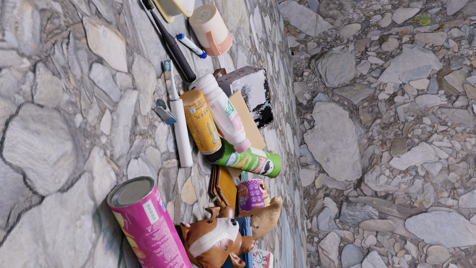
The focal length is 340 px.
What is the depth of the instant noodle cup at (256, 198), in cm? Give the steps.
Opposite edges: (238, 207), (270, 199)
True span across the line of sight: about 10.1 cm
Span in pixels = sqrt((270 - 238)^2 + (207 - 199)^2) = 33 px
Depth = focal length * true span / span in pixels = 340 * 10.1 / 33 = 104.1 cm
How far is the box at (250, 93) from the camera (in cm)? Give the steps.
Opposite edges: (246, 65), (259, 128)
True span across the line of sight: about 18.8 cm
Span in pixels = sqrt((259 - 246)^2 + (128 - 65)^2) = 64 px
Depth = focal length * true span / span in pixels = 340 * 18.8 / 64 = 99.9 cm
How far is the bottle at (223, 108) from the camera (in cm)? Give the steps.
Opposite edges: (198, 78), (246, 149)
True span across the line of sight: about 20.1 cm
Span in pixels = sqrt((246 - 198)^2 + (149 - 78)^2) = 86 px
Depth = focal length * true span / span in pixels = 340 * 20.1 / 86 = 79.5 cm
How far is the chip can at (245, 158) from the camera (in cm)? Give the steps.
Opposite edges: (205, 155), (279, 174)
True span across the line of sight: about 20.1 cm
Span in pixels = sqrt((279 - 205)^2 + (174 - 155)^2) = 76 px
Depth = focal length * true span / span in pixels = 340 * 20.1 / 76 = 89.9 cm
